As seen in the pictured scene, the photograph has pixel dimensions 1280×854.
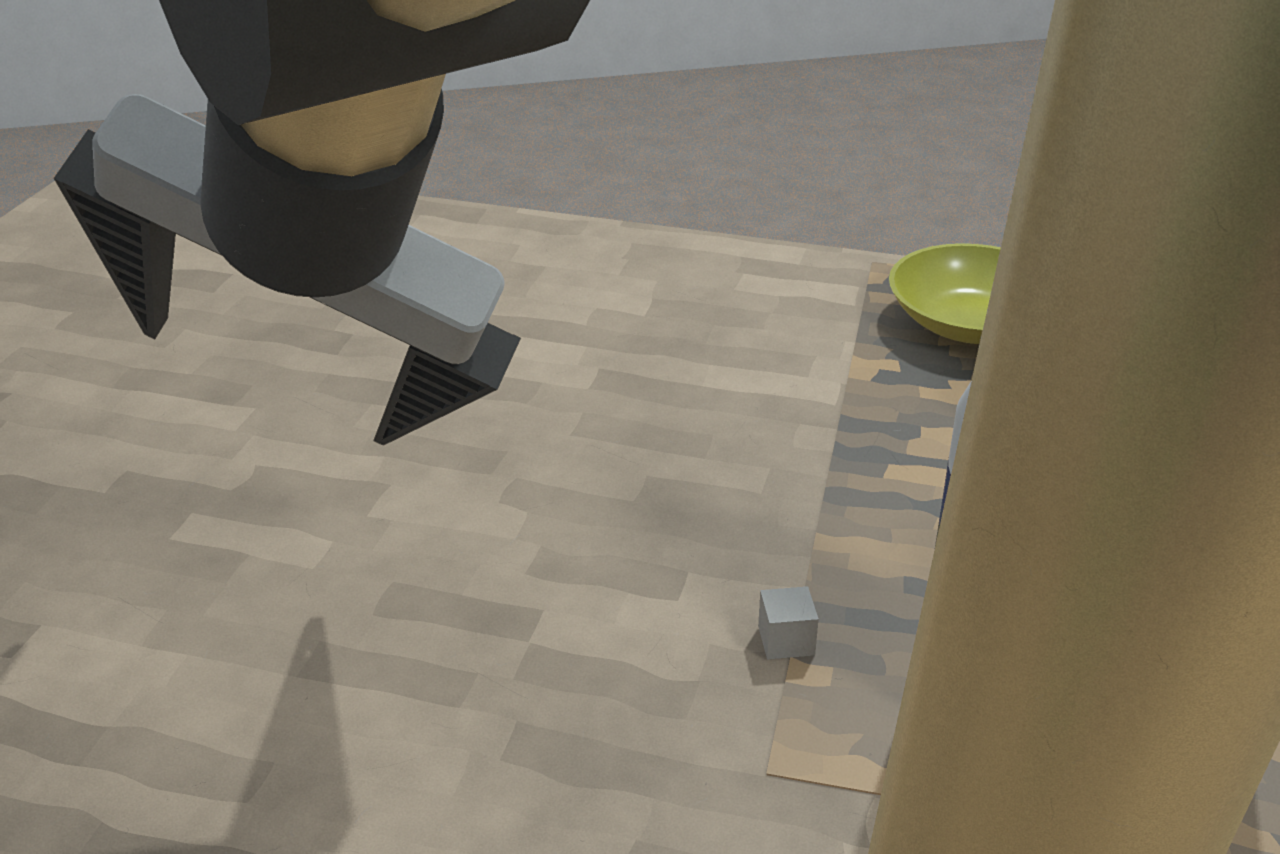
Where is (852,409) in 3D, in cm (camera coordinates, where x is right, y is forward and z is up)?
(11.5, 76.0, 0.9)

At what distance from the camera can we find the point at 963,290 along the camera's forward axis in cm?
85.8

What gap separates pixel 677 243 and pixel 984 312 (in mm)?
207

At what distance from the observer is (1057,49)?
183 mm

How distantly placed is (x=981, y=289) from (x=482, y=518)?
35.8 cm

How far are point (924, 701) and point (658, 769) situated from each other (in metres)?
0.320

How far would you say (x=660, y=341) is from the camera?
2.693 ft

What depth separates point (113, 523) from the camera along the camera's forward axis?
68.2 centimetres

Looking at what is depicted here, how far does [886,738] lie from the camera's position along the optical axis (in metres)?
0.565

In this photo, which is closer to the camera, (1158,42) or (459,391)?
(1158,42)

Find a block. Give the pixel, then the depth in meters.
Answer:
(788, 622), 0.591 meters

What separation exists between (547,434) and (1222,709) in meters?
0.550

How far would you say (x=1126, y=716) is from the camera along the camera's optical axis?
0.702 feet

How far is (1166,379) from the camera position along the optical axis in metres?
0.179

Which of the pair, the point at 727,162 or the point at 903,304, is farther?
the point at 727,162

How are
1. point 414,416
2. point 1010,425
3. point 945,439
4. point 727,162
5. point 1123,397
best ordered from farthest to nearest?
point 727,162
point 945,439
point 414,416
point 1010,425
point 1123,397

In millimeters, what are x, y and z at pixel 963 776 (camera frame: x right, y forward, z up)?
(56, 241, -60)

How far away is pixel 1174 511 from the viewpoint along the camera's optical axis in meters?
0.190
